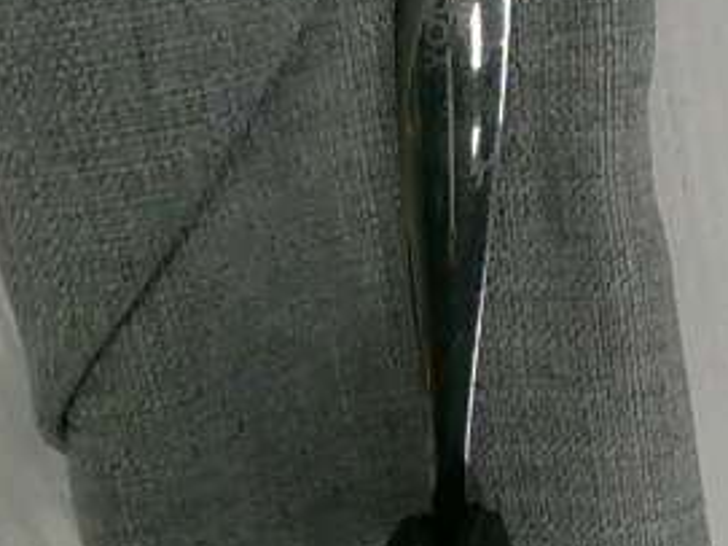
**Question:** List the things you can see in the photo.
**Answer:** A shiny metal handle-like object, a folded grey cloth, a pale surface and a dark gripper tip at the bottom edge.

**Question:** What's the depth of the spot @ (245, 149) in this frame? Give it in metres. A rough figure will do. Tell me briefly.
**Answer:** 0.13 metres, roughly.

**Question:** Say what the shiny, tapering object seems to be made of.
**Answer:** It seems to be made of polished metal.

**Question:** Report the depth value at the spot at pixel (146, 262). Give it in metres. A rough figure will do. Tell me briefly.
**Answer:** It's about 0.13 metres away.

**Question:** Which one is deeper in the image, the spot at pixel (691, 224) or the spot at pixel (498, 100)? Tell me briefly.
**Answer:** Farther: the spot at pixel (691, 224)

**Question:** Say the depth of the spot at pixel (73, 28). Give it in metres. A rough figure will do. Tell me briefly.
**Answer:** Roughly 0.12 metres from the viewpoint.

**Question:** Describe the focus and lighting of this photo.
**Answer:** Slightly blurry and rather dim.

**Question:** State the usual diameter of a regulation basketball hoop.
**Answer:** 18 inches (about 46 cm).

